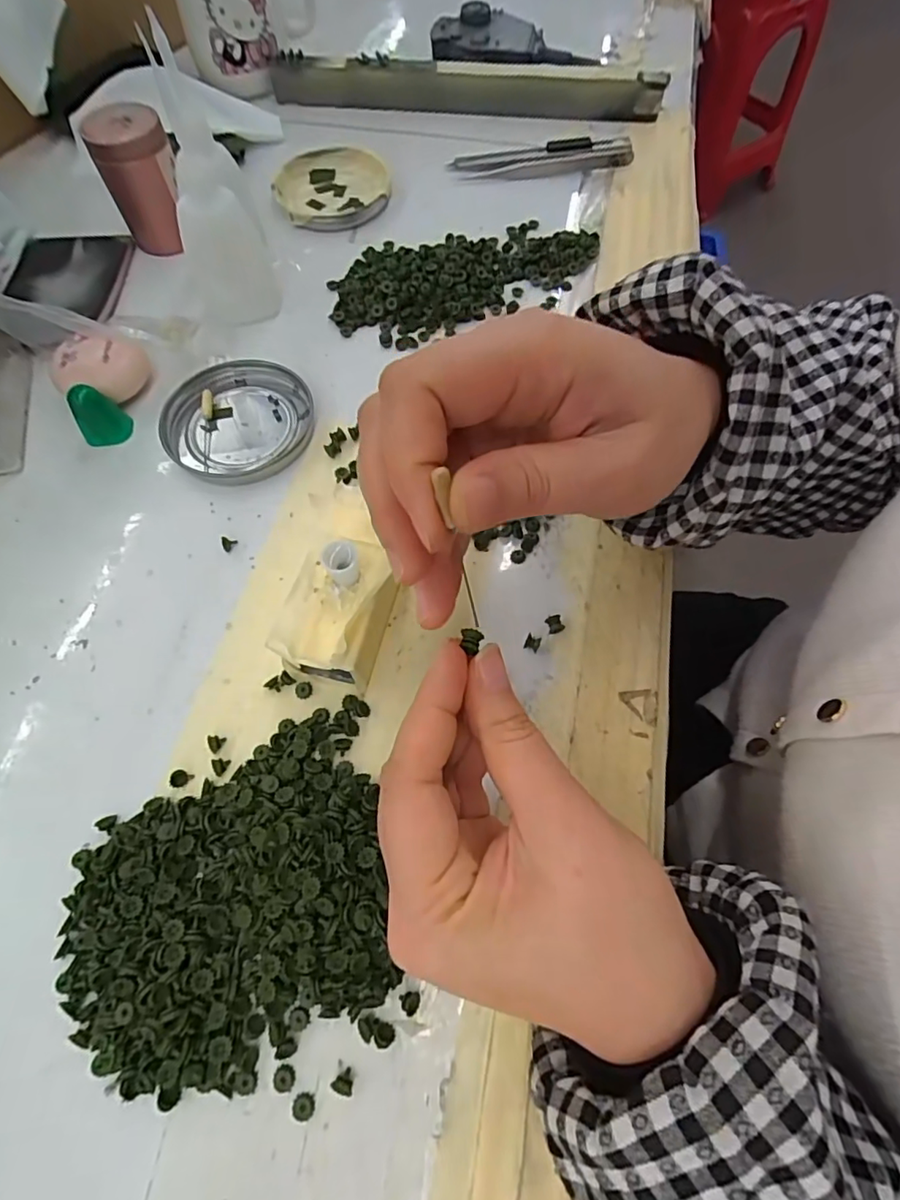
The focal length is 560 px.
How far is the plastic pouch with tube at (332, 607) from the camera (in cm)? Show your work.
Opposite edges: (358, 541), (312, 677)
True size ≈ 6.0 cm
Size in pixels = sqrt((358 - 312)^2 + (677 - 541)^2) = 144 px
Distance from the camera = focal length * true size / size in pixels = 560 * 6.0 / 144 = 23.3 cm
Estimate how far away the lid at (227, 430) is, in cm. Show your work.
Opposite edges: (158, 422), (314, 422)
True size ≈ 8.5 cm
Size in pixels = 314 - 158 = 156 px
Distance from the camera = focal length * true size / size in pixels = 560 * 8.5 / 156 = 30.5 cm
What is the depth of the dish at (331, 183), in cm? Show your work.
Opposite edges: (272, 188), (391, 188)
True size ≈ 8.4 cm
Size in pixels = 391 - 272 = 119 px
Distance from the camera = focal length * true size / size in pixels = 560 * 8.4 / 119 = 39.5 cm
